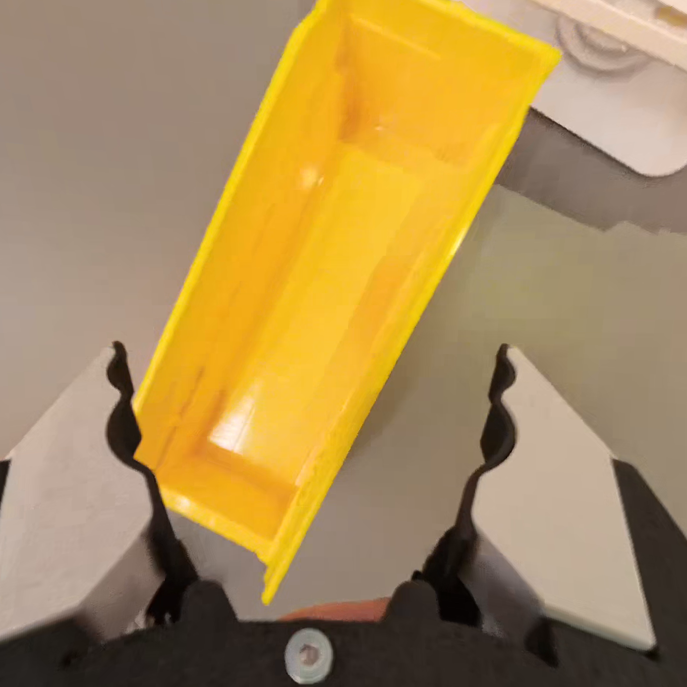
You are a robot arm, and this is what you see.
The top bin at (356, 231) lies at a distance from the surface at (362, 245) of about 1.1 centimeters.
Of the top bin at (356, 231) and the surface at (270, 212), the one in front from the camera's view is the surface at (270, 212).
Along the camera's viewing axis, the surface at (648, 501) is 7.6 centimeters out.
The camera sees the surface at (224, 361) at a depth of 27.9 centimeters.
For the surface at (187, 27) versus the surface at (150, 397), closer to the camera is the surface at (150, 397).
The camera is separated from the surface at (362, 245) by 31.1 centimeters.
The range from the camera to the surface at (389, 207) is 30.9 centimeters.
